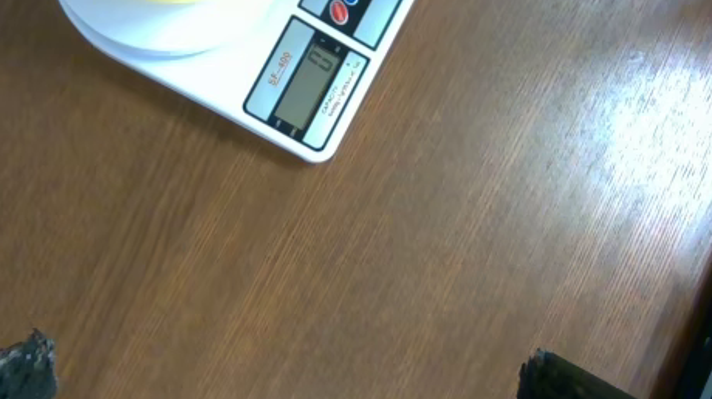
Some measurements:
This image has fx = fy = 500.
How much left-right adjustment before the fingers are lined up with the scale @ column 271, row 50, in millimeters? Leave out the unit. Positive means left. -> 14
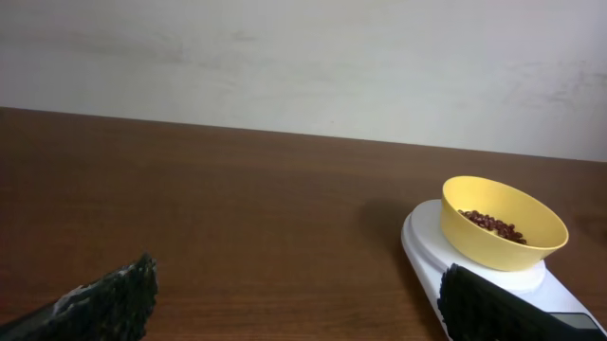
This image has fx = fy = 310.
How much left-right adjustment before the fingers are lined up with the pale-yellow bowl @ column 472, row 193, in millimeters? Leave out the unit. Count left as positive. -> -205
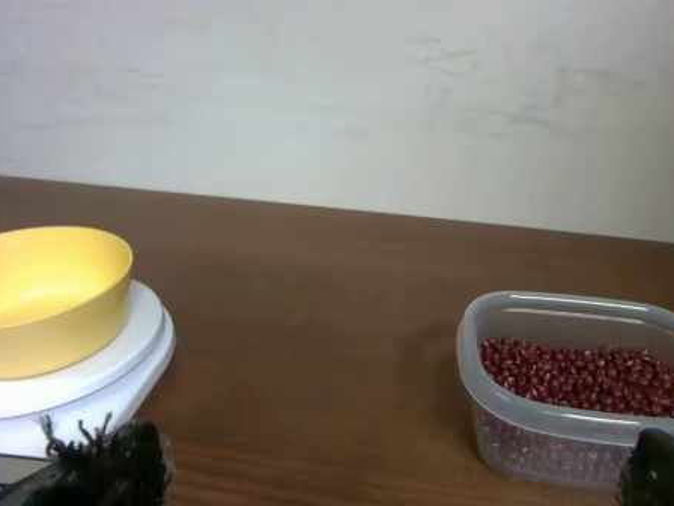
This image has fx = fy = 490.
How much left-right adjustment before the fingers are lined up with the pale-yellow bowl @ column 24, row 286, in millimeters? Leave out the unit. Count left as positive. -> 262
